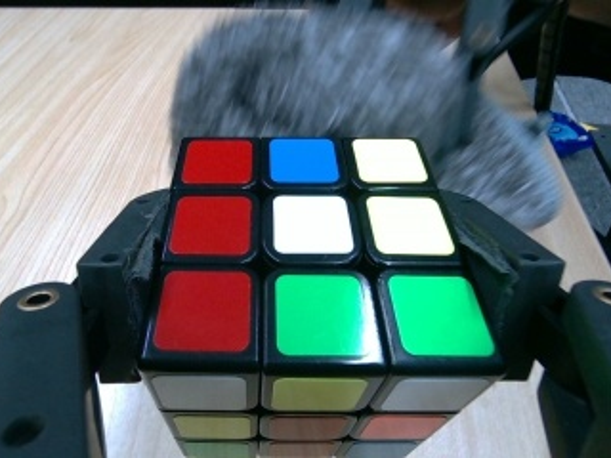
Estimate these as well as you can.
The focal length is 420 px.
Operator: From the camera's point of view, is the surface at x=245, y=107 more than 2 inches away?
Robot: Yep
Operator: Give me the range from the camera to the surface at x=14, y=250. Measure in inches. Answer in a sentence.
Robot: I'd estimate 8.8 inches.
Operator: What's the spatial distance between the surface at x=461, y=304 and the surface at x=245, y=107, in inches? Answer in a sentence.
Robot: I'd say 2.6 inches.
Operator: Is the surface at x=52, y=264 less than 20 inches from the camera?
Robot: Yep
Operator: Depth reading at the surface at x=107, y=365, in inches? Tell me briefly.
Robot: Looks like 2.6 inches.
Operator: Camera-to-surface at x=461, y=304 range, in inches? Tell me briefly.
Robot: Around 2.6 inches.
